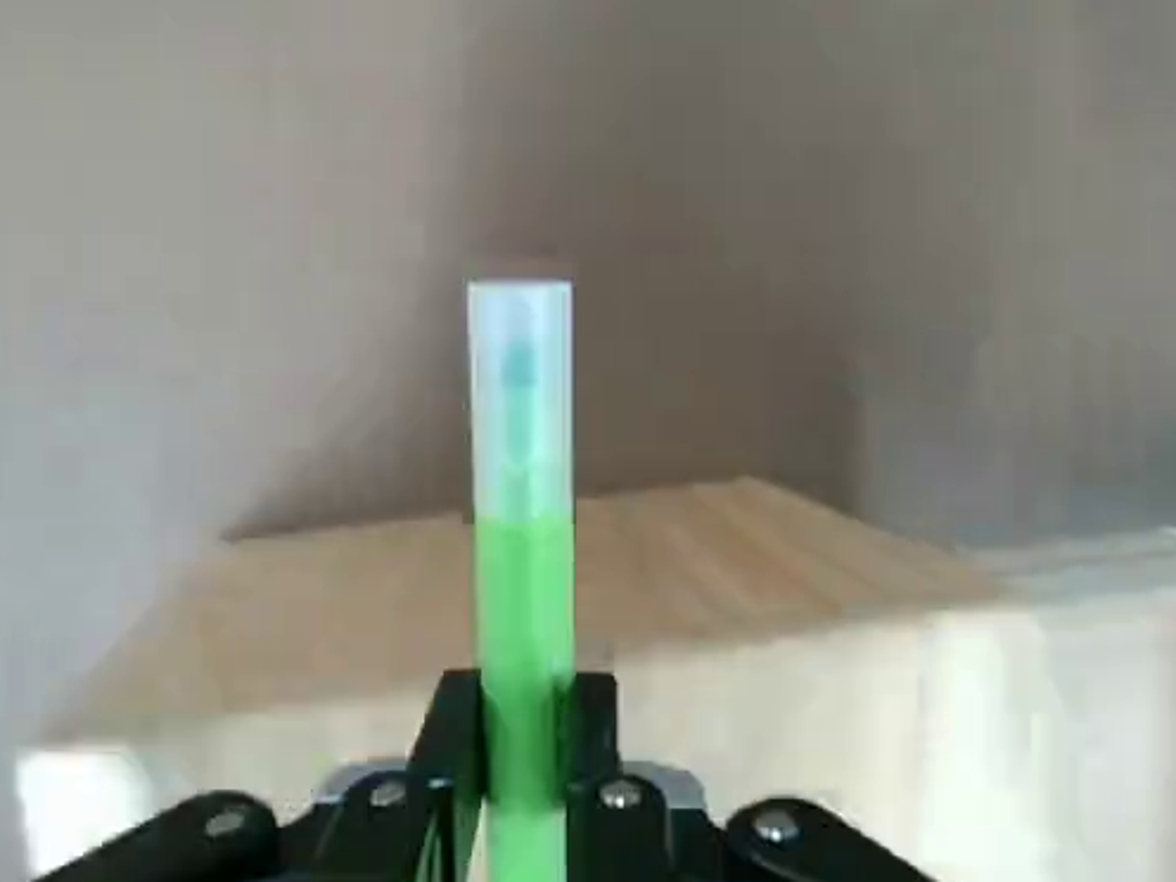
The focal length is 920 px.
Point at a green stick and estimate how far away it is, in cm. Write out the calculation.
Pixel: (520, 527)
Edges: (474, 629), (572, 629)
Apparent span = 572 - 474 = 98 px
True span ≈ 1.5 cm
Depth = focal length · true span / apparent span = 920 · 1.5 / 98 = 14.1 cm
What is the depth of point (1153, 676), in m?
0.299
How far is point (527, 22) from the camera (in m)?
0.411
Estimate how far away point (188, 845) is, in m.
0.098
